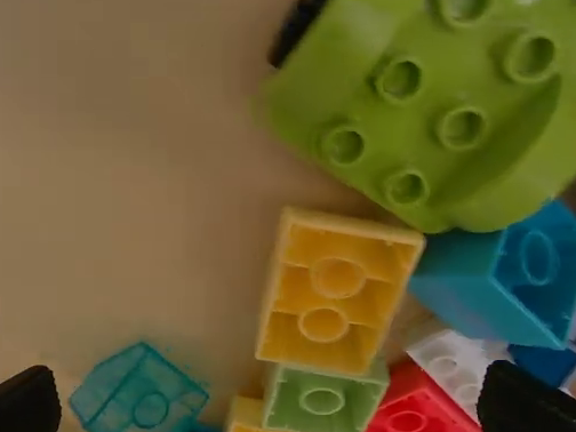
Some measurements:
1. Turn the picture a quarter turn counterclockwise: would the teal brick at column 140, row 400 be above or below the small light green brick at column 324, row 400?
below
2. Dragging both straight at the camera, does the blue brick at column 510, row 274 reach it before the red brick at column 430, row 429?
yes
3. Would a leftward swipe starting at the red brick at column 430, row 429, as seen by the camera, head toward the teal brick at column 140, row 400?
yes
4. Trimming the picture from its left side, which would disappear sooner: the blue brick at column 510, row 274 or the small light green brick at column 324, row 400?
the small light green brick
5. Turning the camera which way, left or right, would fail to move the blue brick at column 510, row 274 toward the centre of the frame?
left
6. Should someone push the red brick at column 430, row 429 rightward, as the camera sees it, to bring it within the gripper's reach?
no
